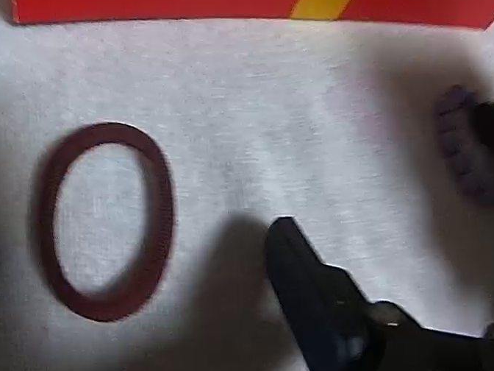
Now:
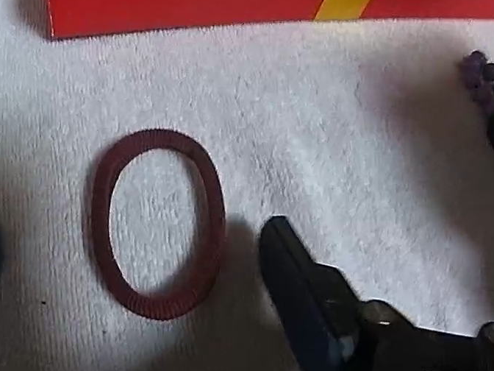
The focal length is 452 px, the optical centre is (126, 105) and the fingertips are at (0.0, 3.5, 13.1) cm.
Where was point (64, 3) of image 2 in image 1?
out of view
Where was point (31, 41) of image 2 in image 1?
out of view
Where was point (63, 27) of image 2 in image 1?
[27, 13]
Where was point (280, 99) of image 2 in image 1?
[246, 99]
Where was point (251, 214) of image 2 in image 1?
[204, 217]
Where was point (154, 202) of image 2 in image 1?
[104, 198]
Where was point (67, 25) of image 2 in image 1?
[32, 11]
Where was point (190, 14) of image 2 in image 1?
[160, 5]
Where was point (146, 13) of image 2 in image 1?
[114, 2]
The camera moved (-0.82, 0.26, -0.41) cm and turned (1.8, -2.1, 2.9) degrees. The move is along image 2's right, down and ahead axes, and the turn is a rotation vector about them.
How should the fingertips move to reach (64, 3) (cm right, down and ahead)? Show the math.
In image 1: out of view, so can't triangulate
Estimated depth ≈ 15.9 cm
Right of the camera = (x − centre x) × depth / focal length = (64 − 126) × 15.9 / 452 = -2.2 cm
Down from the camera = (y − centre y) × depth / focal length = (3 − 105) × 15.9 / 452 = -3.6 cm
Offset = (right, down, depth) − fingertips = (-2.2, -3.6, 15.9) − (0.0, 3.5, 13.1) = (-2.2, -7.1, 2.8) cm
Between the fingers? no
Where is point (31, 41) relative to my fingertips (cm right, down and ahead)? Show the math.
In image 1: out of view, so can't triangulate
Estimated depth ≈ 17.4 cm
Right of the camera = (x − centre x) × depth / focal length = (31 − 126) × 17.4 / 452 = -3.7 cm
Down from the camera = (y − centre y) × depth / focal length = (41 − 105) × 17.4 / 452 = -2.5 cm
Offset = (right, down, depth) − fingertips = (-3.7, -2.5, 17.4) − (0.0, 3.5, 13.1) = (-3.7, -6.0, 4.3) cm
Between the fingers? no
